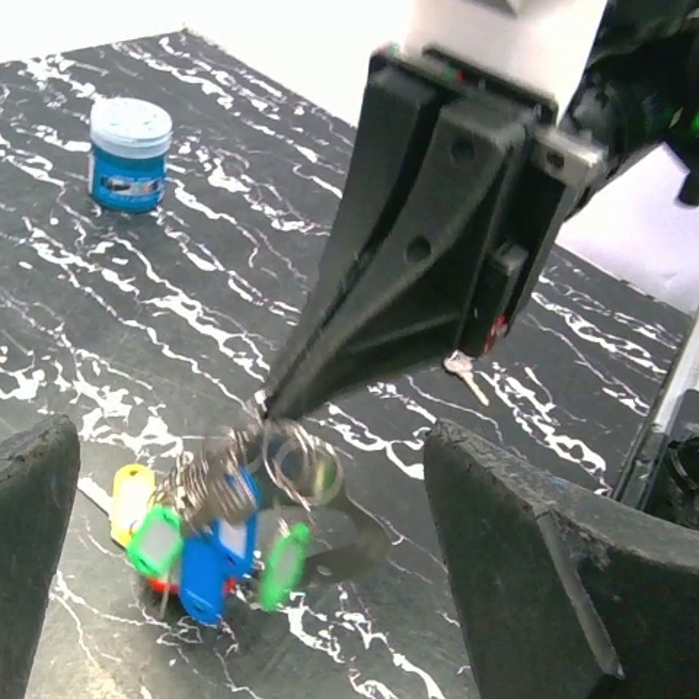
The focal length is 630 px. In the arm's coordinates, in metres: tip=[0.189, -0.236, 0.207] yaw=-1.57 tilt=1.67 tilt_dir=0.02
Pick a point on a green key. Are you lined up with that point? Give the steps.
Green key: pixel (156, 552)
Going straight down, the gripper lands at: (151, 696)
Gap right in the picture: about -0.010 m
Gap up in the picture: about 0.034 m
Picture right, in the arm's axes = (cos(yaw), sin(yaw)) = (cos(-1.57), sin(-1.57)) = (0.001, -1.000)
Picture up, in the arm's axes = (-sin(yaw), cos(yaw)) = (1.000, 0.001)
Move = gap right * picture right + gap up * picture up = -0.010 * (0.001, -1.000) + 0.034 * (1.000, 0.001) = (0.034, 0.010) m
New position = tip + move = (0.189, -0.236) + (0.034, 0.010) = (0.223, -0.226) m
Length of the move = sqrt(0.034^2 + 0.010^2) = 0.035 m
Lined up (within 0.02 m)? 0.035 >= 0.02, so no
